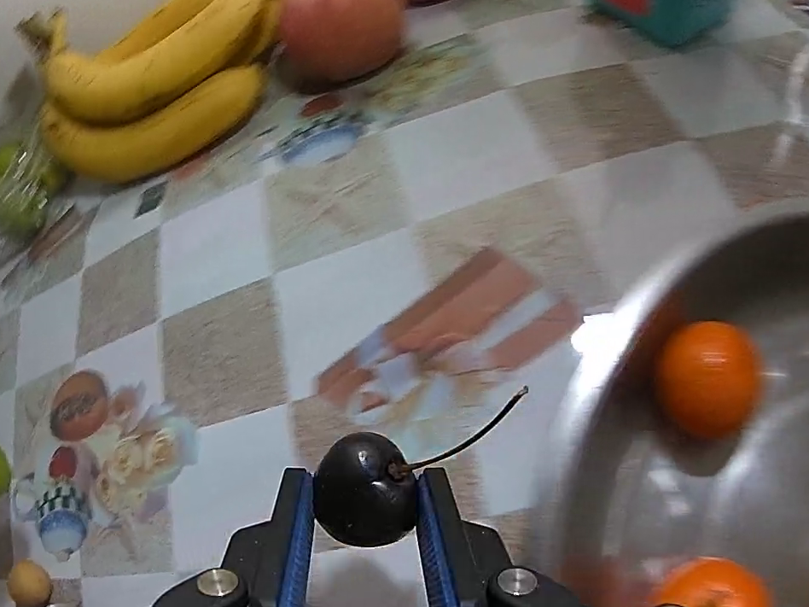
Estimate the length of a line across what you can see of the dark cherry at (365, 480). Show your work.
Physical size ≈ 2.7 cm
Edges: (365, 432), (365, 546)
Size in the image = 546 − 432 = 114 px
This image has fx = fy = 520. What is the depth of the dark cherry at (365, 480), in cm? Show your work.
Distance from the camera = focal length × physical size / size in the image = 520 × 2.7 / 114 = 12.3 cm
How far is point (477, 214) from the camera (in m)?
0.206
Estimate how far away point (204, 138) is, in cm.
28.0
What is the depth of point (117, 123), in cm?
28.4
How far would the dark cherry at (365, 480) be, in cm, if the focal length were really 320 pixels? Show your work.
Distance from the camera = focal length × physical size / size in the image = 320 × 2.7 / 114 = 7.6 cm
